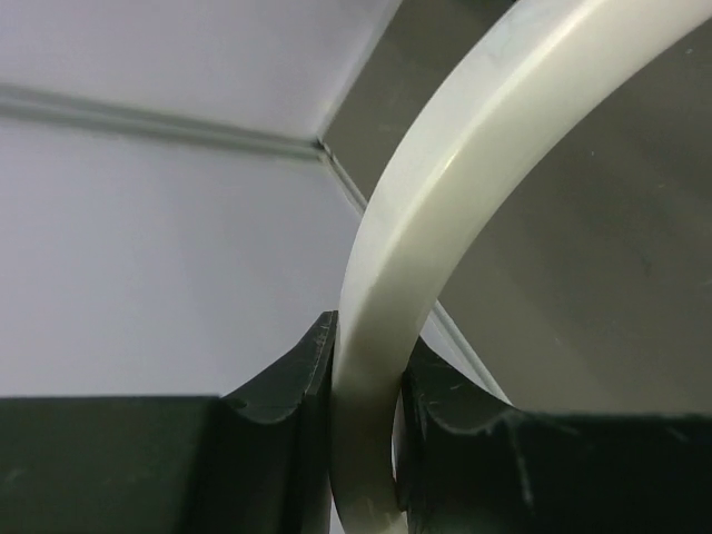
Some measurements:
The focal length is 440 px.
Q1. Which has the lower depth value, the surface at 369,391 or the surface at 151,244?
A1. the surface at 369,391

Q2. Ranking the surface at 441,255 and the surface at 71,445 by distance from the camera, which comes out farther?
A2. the surface at 441,255

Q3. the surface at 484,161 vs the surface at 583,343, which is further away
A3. the surface at 583,343

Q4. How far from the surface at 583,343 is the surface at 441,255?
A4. 17 in

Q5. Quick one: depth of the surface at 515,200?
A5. 19 in

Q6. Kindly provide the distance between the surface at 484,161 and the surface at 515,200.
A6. 17 in

